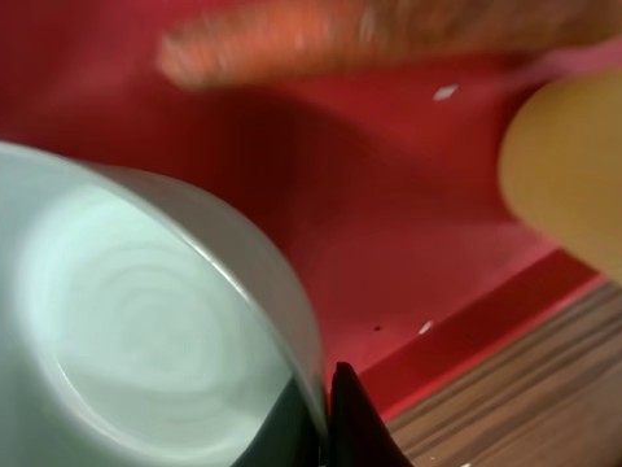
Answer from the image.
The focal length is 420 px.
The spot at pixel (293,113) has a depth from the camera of one hundred thirty-two millimetres.
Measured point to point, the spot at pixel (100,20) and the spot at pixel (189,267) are seventy millimetres apart.
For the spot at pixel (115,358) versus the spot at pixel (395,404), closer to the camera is the spot at pixel (115,358).
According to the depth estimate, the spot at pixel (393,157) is one hundred forty-four millimetres from the camera.
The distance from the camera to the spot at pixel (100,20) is one hundred fourteen millimetres.
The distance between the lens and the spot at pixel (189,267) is one hundred thirteen millimetres.
